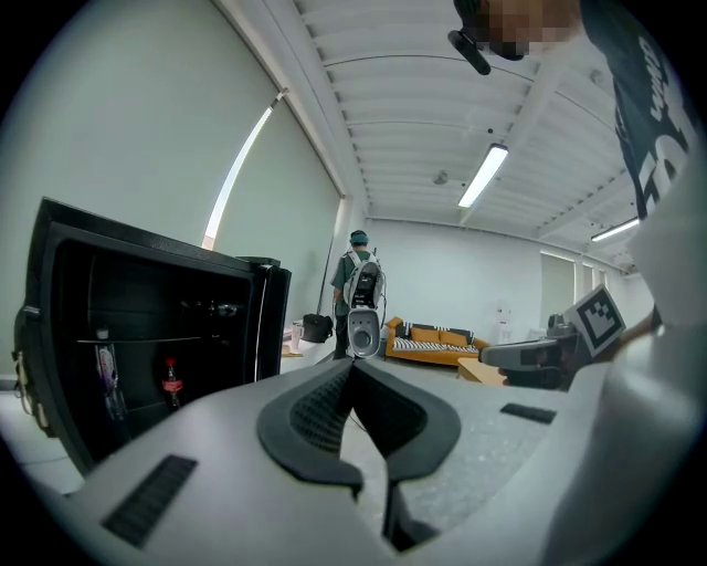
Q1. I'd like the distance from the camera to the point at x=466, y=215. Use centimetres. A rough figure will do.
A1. 262 cm

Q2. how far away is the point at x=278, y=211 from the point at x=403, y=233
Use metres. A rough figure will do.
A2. 2.68 m

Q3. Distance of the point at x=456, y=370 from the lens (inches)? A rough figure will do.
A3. 88 in

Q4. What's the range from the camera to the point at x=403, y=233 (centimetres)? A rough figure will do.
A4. 333 cm

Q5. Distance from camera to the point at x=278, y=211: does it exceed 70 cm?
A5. yes

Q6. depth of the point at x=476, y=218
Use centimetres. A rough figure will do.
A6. 288 cm

